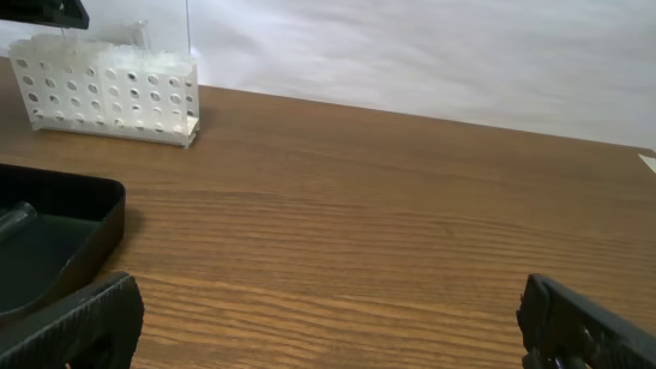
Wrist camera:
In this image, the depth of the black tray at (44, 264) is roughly 29.1cm.
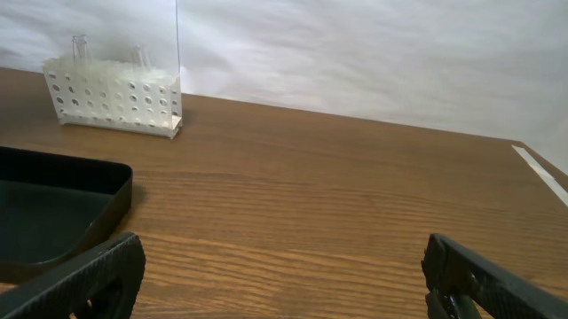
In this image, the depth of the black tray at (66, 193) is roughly 32.5cm.
